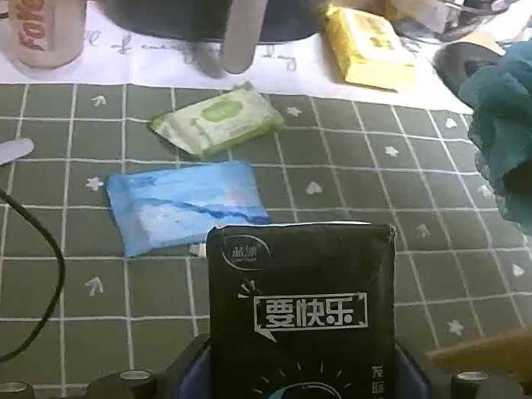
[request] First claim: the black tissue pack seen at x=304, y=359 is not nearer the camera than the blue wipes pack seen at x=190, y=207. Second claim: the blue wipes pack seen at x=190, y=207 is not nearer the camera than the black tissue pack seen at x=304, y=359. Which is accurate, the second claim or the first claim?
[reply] the second claim
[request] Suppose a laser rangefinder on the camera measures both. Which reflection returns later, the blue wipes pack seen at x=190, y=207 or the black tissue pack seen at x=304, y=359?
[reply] the blue wipes pack
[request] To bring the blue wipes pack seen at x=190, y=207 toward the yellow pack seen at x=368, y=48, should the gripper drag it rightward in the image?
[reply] yes
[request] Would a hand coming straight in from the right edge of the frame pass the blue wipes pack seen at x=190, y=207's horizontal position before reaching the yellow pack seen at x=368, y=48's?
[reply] no
